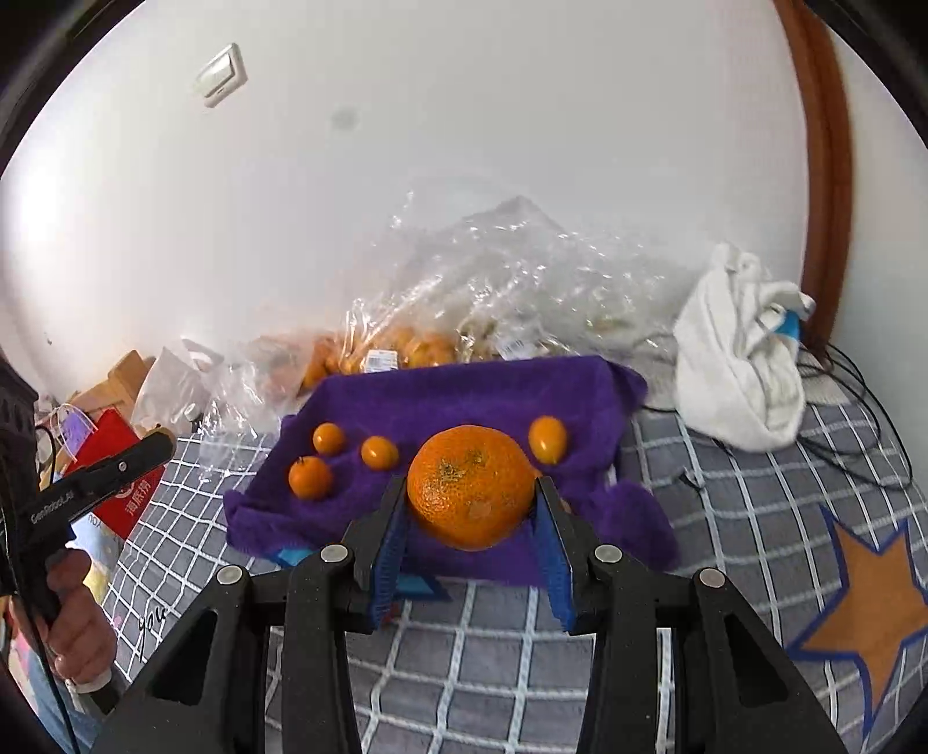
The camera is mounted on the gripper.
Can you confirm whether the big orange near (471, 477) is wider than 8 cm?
Nope.

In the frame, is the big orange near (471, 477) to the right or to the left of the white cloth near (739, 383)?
Left.

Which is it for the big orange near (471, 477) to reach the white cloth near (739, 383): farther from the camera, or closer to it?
Farther.

